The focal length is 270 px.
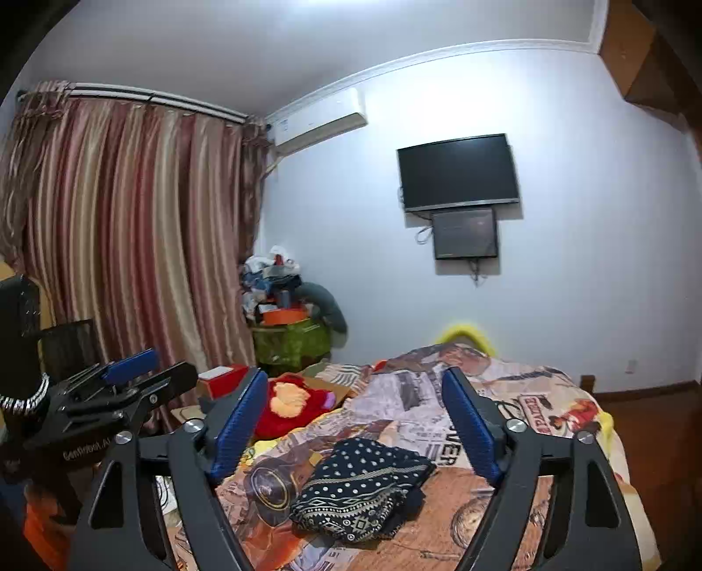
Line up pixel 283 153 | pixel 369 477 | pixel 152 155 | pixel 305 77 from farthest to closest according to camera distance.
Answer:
1. pixel 283 153
2. pixel 305 77
3. pixel 152 155
4. pixel 369 477

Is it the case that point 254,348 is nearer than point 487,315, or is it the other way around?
point 487,315

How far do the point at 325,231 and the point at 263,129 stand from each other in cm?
124.2

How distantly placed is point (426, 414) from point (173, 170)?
2.117m

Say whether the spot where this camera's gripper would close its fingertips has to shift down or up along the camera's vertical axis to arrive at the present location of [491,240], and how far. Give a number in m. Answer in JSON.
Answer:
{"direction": "up", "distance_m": 0.356}

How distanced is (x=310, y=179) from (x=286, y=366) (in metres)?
1.458

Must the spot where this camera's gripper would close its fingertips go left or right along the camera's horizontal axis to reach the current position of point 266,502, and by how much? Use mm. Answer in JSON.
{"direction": "left", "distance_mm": 172}

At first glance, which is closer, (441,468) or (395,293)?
(441,468)

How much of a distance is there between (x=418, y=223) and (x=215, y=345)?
1640 mm

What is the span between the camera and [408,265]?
1.739m

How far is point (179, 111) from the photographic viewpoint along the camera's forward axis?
143.0cm

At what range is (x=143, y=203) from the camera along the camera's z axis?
1.285 meters

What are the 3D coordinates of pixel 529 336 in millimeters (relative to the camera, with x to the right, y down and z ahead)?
(1076, 248, 1389)

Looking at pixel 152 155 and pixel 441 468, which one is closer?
pixel 441 468

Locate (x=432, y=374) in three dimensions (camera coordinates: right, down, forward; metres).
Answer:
(0.264, 0.266, 0.860)

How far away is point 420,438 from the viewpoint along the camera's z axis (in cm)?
56.0

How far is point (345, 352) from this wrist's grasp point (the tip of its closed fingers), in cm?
199.2

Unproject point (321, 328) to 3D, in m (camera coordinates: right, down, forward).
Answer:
(-0.241, 0.240, 1.997)

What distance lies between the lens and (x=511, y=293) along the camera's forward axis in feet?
4.663

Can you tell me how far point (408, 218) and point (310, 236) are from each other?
0.816 metres

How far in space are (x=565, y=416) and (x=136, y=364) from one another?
82.4cm

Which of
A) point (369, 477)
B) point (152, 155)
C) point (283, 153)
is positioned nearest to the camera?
point (369, 477)

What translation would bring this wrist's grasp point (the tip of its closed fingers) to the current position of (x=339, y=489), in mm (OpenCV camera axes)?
(-26, 294, 245)

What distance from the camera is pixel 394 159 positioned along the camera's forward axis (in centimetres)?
166.1

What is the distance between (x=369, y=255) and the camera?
186.5 cm

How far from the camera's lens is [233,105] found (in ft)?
5.809

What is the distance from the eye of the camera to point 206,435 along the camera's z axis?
0.236 feet
